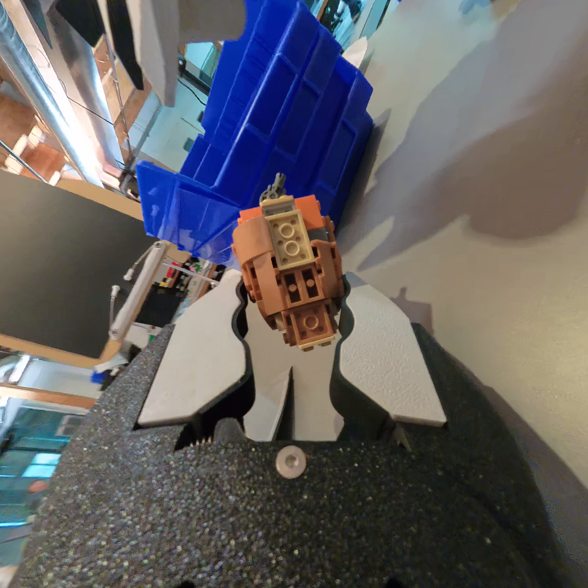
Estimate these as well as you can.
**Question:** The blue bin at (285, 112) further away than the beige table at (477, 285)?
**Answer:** yes

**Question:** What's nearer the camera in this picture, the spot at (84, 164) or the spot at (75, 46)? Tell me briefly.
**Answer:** The nearer one is the spot at (75, 46).

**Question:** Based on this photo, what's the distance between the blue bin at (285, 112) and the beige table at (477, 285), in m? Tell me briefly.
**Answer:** About 0.204 m apart.

